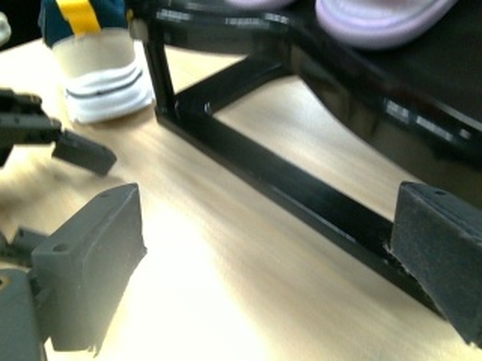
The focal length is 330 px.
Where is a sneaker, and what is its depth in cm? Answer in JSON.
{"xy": [375, 26], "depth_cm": 13.0}
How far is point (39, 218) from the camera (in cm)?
22.2
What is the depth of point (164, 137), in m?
0.276
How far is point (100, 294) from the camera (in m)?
0.067
